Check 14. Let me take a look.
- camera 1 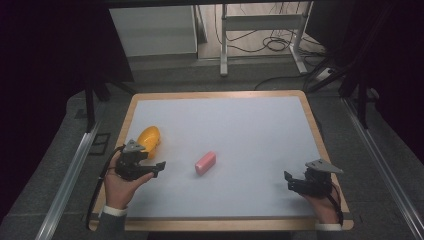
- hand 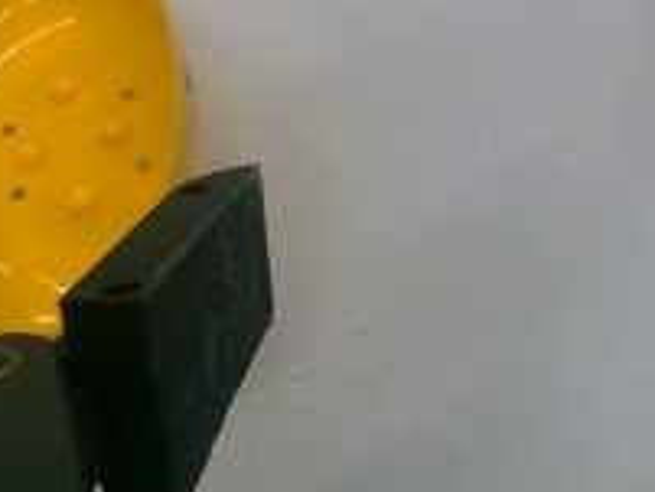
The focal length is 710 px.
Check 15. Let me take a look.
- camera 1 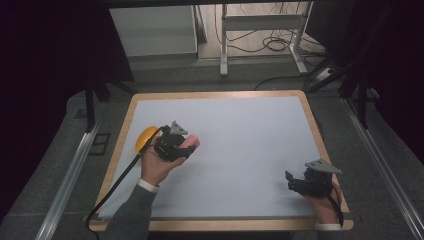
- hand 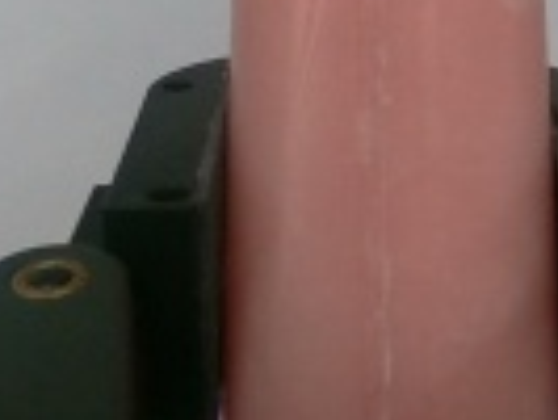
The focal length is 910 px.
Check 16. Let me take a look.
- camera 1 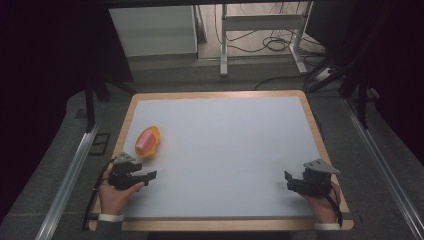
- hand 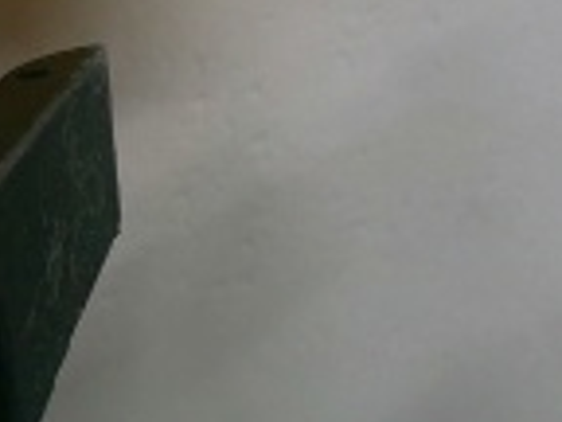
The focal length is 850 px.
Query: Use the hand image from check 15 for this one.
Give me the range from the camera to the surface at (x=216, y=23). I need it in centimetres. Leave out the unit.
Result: 24.4
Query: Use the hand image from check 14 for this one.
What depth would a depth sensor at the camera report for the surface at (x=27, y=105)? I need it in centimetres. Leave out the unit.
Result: 21.1
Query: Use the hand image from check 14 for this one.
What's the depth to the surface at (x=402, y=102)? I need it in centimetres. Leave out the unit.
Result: 22.9
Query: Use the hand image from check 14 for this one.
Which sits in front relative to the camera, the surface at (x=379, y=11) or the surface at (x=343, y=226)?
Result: surface at (x=343, y=226)
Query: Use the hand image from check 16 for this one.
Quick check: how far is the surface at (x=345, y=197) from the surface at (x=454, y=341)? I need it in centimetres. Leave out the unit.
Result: 3.0
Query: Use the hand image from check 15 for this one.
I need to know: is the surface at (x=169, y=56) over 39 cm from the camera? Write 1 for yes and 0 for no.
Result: 0
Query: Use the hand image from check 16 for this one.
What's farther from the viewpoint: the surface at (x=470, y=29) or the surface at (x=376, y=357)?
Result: surface at (x=470, y=29)
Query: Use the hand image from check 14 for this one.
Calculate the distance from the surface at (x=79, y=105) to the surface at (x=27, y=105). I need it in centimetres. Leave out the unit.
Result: 1.4
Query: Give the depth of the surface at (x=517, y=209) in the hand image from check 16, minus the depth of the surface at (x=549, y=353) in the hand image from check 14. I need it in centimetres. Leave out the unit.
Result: -4.4
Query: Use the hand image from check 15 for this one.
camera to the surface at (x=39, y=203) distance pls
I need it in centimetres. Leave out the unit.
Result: 23.0
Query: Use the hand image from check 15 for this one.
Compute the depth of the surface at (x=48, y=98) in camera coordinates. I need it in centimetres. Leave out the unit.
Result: 24.0
